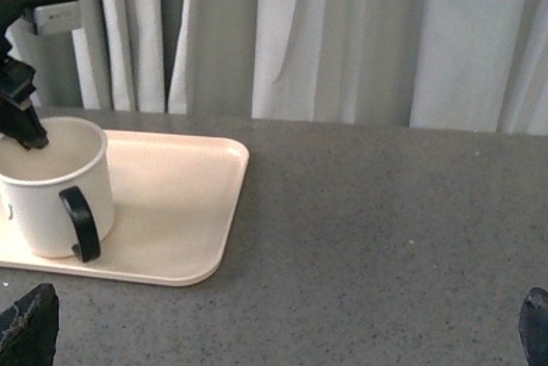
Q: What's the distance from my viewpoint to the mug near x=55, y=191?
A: The depth is 16.9 in.
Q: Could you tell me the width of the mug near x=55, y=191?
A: roughly 3.4 in
